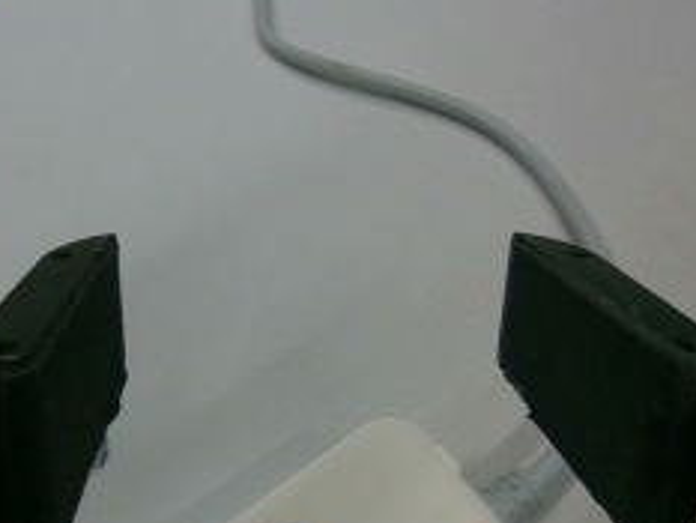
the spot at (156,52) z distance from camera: 29 centimetres
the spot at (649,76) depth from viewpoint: 30 centimetres
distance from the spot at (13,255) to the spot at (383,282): 14 centimetres
